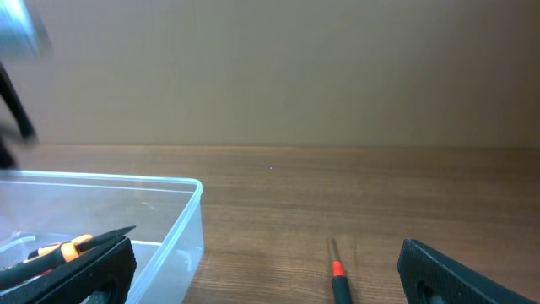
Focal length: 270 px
[request] whats the distance to the container located at (59, 206) from the gripper fingers
Report lengths in centimetres. A rough figure will do.
[reply] 38 centimetres
